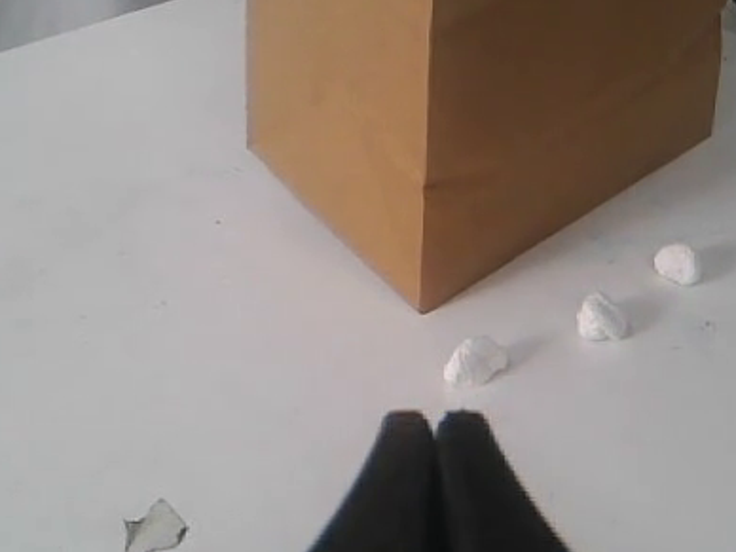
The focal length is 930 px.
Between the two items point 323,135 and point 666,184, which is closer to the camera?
point 323,135

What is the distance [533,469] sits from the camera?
0.33 meters

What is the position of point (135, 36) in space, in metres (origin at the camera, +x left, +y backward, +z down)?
(0.171, -0.696, -0.177)

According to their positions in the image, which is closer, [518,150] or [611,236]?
[518,150]

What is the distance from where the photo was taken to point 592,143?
414 mm

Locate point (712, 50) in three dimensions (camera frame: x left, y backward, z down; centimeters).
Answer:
(-17.1, -45.3, -11.2)

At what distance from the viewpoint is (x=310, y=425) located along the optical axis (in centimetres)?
35.7

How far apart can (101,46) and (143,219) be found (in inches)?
10.01

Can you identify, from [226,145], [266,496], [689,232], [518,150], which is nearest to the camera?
[266,496]

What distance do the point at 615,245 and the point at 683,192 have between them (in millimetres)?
57

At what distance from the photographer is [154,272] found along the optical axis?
0.45 metres

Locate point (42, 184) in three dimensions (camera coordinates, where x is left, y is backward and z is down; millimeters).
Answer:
(180, -531, -51)

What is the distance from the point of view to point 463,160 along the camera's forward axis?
1.171 ft

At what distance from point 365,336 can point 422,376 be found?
35 millimetres

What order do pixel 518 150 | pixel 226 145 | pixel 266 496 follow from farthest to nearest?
pixel 226 145
pixel 518 150
pixel 266 496

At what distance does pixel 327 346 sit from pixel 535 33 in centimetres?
15.2

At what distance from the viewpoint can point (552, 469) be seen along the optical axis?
32.6cm

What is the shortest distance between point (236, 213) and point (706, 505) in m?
0.28

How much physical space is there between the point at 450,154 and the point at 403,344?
0.280 ft

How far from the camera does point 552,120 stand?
383 mm

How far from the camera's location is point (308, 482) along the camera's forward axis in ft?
1.10

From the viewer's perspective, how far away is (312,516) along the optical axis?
32.2 cm

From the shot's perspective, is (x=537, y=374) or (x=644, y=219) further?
(x=644, y=219)
